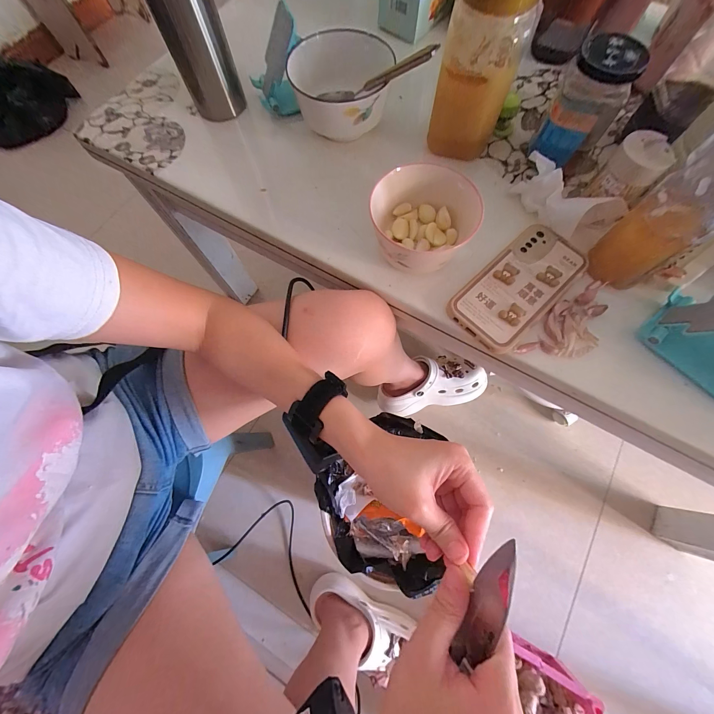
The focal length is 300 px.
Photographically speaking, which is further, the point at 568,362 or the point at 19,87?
the point at 19,87

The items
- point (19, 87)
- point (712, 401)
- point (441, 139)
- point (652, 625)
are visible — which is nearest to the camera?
point (712, 401)

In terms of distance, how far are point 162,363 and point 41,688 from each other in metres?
0.321

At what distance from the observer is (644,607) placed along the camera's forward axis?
63.7cm

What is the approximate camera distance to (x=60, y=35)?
1.155 m

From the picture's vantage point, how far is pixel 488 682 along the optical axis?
0.580 ft

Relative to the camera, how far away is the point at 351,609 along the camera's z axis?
571 millimetres

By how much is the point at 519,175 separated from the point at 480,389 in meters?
0.444

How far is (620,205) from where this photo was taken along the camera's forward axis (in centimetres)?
32.9

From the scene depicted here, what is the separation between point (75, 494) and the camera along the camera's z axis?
10.78 inches

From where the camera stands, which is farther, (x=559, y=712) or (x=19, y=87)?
(x=19, y=87)

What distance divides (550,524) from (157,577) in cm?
76.1

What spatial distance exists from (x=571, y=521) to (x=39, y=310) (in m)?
0.936

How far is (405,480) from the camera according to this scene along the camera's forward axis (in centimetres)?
21.7

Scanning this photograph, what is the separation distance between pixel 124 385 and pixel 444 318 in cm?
37.6

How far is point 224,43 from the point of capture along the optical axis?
375mm

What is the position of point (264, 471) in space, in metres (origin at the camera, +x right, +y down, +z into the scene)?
(-0.227, 0.283, 0.748)

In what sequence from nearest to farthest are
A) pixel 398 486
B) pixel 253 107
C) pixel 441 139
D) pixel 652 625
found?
pixel 398 486 < pixel 441 139 < pixel 253 107 < pixel 652 625

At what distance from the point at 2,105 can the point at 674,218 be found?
6.226 feet

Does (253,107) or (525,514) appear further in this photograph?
(525,514)

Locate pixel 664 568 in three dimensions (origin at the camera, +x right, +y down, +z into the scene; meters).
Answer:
(0.664, 0.457, 0.655)

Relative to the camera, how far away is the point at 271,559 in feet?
2.250

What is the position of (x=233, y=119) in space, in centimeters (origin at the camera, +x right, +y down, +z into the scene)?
(-18.0, -34.6, 44.1)
